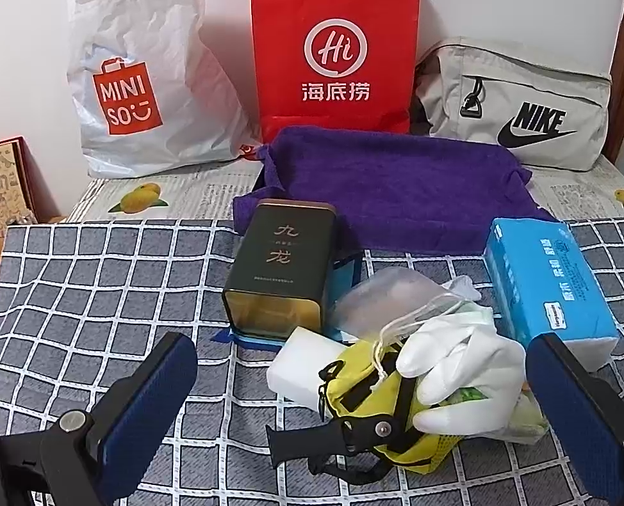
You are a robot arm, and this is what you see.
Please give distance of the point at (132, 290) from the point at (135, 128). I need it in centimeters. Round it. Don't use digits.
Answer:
Twenty-two centimetres
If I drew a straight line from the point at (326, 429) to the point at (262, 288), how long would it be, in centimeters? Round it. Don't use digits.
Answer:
Twelve centimetres
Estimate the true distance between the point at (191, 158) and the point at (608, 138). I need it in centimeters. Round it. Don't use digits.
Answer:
Eighty-four centimetres
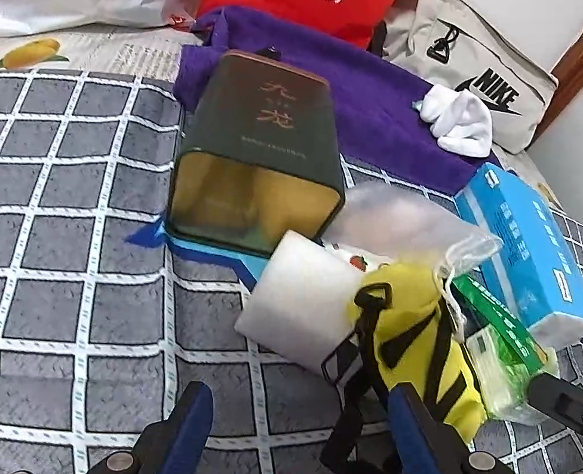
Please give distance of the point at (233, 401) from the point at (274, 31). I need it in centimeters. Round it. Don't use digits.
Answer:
Forty-one centimetres
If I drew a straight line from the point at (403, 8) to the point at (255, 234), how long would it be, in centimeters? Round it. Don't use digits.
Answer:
Forty-six centimetres
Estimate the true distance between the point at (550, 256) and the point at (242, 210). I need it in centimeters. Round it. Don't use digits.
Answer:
Twenty-three centimetres
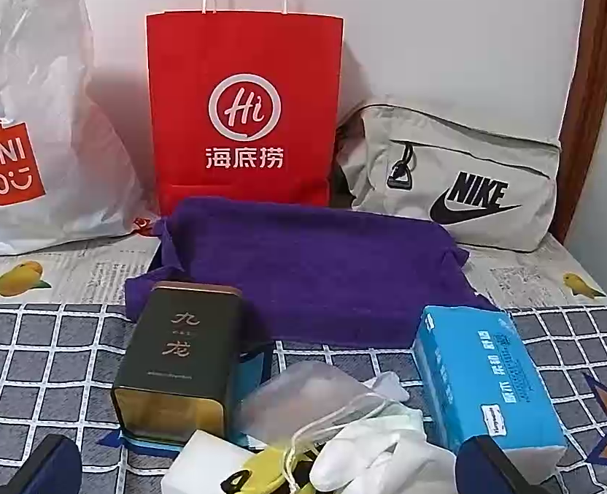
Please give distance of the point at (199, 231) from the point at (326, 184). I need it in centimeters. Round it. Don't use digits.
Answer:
Eighteen centimetres
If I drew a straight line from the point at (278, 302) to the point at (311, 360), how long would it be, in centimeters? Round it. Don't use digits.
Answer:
Six centimetres
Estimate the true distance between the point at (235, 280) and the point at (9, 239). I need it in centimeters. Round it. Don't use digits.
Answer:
Twenty-nine centimetres
